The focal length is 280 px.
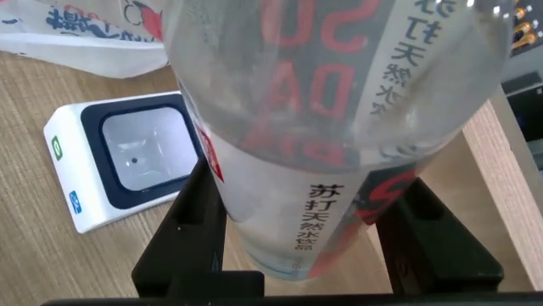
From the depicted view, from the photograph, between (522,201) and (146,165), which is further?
(146,165)

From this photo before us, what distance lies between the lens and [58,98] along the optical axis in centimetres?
25.3

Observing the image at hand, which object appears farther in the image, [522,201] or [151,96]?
[151,96]

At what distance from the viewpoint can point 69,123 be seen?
0.694ft

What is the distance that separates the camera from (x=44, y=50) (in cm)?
18.9

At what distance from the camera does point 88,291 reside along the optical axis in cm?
21.7

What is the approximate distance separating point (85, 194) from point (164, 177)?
0.061m

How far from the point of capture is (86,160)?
21.3 centimetres

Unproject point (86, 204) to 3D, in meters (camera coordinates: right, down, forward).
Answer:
(-0.143, 0.041, 0.214)

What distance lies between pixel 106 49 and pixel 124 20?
0.133 metres

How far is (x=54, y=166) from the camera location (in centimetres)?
23.6

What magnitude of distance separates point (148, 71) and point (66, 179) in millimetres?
140

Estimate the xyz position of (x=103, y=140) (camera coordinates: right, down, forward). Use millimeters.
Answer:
(-136, -9, 223)

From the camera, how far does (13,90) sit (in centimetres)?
23.4

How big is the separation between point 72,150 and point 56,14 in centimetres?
16.4

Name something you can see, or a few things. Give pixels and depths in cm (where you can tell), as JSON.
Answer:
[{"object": "scanner", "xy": [127, 157], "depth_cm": 23.4}, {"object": "bottle", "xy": [330, 127]}]

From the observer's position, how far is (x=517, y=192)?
0.541 feet
